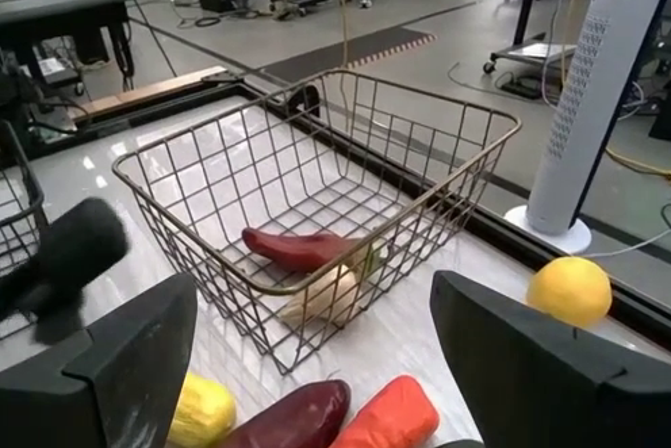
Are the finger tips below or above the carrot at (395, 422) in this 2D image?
In the 2D image, the finger tips are above the carrot at (395, 422).
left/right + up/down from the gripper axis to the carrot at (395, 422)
Go 6.4 cm to the right and 15.7 cm down.
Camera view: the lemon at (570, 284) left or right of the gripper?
That's right.
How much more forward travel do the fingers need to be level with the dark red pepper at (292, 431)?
11.5 cm ahead.
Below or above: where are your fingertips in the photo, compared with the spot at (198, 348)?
The fingertips appear above the spot at (198, 348) in the photo.
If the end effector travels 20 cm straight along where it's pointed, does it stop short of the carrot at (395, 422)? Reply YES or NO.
NO
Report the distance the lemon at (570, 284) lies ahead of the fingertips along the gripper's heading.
19.3 cm along the approach axis.
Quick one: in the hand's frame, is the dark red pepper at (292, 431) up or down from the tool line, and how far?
Shift 16.6 cm down.
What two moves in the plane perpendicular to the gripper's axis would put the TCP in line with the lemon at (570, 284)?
To line the gripper up with the lemon at (570, 284) in its own frame, it should move 21.1 cm to the right and 10.6 cm down.
